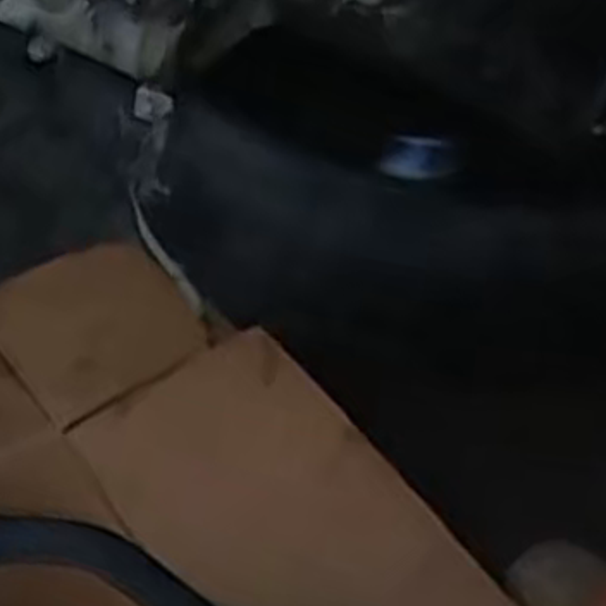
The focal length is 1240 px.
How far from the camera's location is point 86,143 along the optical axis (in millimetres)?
1014

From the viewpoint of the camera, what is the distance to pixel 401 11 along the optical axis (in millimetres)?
963

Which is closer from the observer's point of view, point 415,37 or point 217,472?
point 217,472

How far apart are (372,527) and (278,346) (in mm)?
157

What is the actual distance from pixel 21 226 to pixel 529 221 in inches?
16.27

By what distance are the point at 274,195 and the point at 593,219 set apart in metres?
0.233

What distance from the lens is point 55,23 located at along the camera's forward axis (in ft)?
2.806

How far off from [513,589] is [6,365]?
0.390m

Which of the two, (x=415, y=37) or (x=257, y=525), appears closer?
(x=257, y=525)

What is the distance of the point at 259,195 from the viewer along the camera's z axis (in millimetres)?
875

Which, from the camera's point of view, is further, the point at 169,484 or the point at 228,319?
the point at 228,319

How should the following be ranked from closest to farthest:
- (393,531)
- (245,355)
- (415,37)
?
(393,531)
(245,355)
(415,37)

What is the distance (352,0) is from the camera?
0.965 m

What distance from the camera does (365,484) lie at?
806mm

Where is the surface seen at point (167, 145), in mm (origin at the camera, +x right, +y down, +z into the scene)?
(-98, -114, 889)

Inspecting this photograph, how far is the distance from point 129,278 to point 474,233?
0.255m

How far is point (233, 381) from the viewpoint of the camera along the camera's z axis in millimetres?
862

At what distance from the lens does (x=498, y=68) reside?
965mm

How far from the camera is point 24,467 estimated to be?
2.741ft

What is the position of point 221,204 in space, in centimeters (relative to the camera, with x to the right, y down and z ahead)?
(-5.9, -7.1, 88.2)

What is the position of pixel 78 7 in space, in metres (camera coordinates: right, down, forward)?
(-0.153, -0.200, 0.836)

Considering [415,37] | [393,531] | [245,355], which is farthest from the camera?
[415,37]

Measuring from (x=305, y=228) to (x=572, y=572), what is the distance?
0.952 ft
